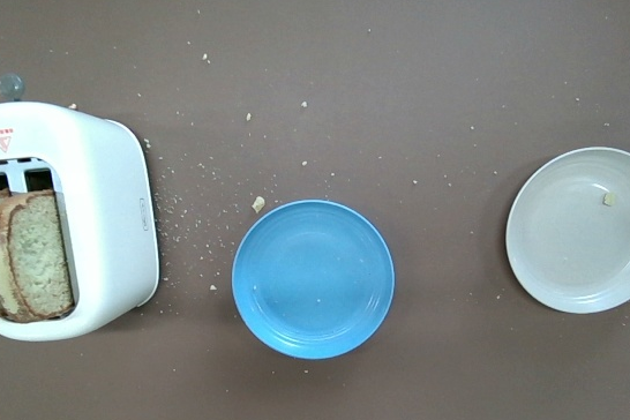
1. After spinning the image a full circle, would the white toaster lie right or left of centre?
left
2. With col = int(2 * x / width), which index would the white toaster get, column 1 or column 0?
column 0
